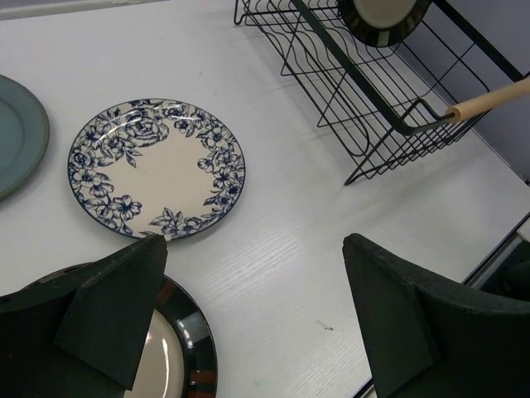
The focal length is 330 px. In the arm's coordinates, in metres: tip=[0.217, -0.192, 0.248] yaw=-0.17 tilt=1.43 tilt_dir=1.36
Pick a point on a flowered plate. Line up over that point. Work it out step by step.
Flowered plate: pixel (157, 165)
Spot straight below the gripper: (209, 324)
Error right in the image ~ -0.083 m
Error up in the image ~ 0.199 m
Image right, in the arm's axes = (cos(yaw), sin(yaw)) = (cos(-0.17), sin(-0.17)) = (0.986, -0.169)
Image up, in the arm's axes = (-sin(yaw), cos(yaw)) = (0.169, 0.986)
Move = error right * image right + error up * image up = -0.083 * (0.986, -0.169) + 0.199 * (0.169, 0.986) = (-0.048, 0.210) m
New position = tip + move = (0.217, -0.192) + (-0.048, 0.210) = (0.169, 0.018) m
Length of the move = sqrt((-0.048)**2 + 0.210**2) = 0.215 m
Already lined up (within 0.02 m)? 0.215 >= 0.02, so no
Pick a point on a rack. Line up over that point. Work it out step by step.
Rack: pixel (387, 105)
Spot straight below the gripper: (209, 324)
Error right in the image ~ 0.173 m
Error up in the image ~ 0.224 m
Image right, in the arm's axes = (cos(yaw), sin(yaw)) = (cos(-0.17), sin(-0.17)) = (0.986, -0.169)
Image up, in the arm's axes = (-sin(yaw), cos(yaw)) = (0.169, 0.986)
Move = error right * image right + error up * image up = 0.173 * (0.986, -0.169) + 0.224 * (0.169, 0.986) = (0.208, 0.192) m
New position = tip + move = (0.217, -0.192) + (0.208, 0.192) = (0.425, 0.000) m
Length of the move = sqrt(0.208**2 + 0.192**2) = 0.283 m
Already lined up (within 0.02 m)? 0.283 >= 0.02, so no
